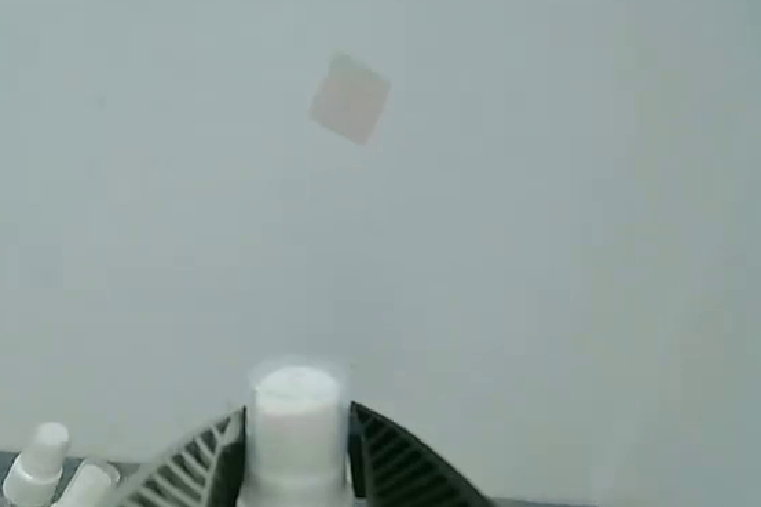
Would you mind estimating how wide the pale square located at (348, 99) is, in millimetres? 58
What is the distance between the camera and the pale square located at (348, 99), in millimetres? 525
